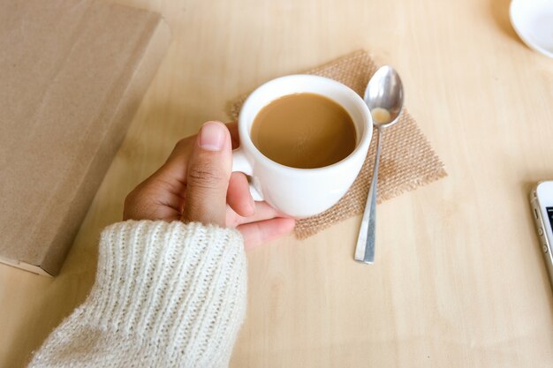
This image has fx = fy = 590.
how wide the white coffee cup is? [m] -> 0.078
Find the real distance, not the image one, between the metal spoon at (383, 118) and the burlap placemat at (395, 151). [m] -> 0.026
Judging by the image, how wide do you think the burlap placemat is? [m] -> 0.130
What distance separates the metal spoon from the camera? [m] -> 0.411
